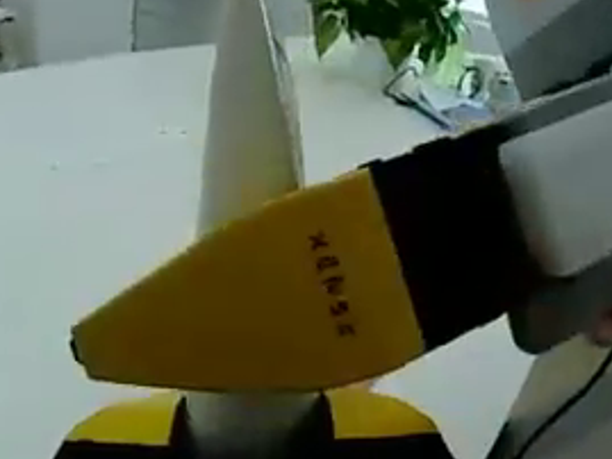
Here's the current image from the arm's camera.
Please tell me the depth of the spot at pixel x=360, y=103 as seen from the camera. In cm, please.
About 102.0 cm.
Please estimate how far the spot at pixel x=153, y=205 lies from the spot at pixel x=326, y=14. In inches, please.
About 33.5 in.
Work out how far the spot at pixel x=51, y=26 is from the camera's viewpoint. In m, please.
About 2.281 m.
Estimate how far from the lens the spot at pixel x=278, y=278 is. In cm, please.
About 5.9 cm.
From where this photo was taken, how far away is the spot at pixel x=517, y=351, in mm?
About 408 mm.
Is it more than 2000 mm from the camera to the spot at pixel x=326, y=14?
No.
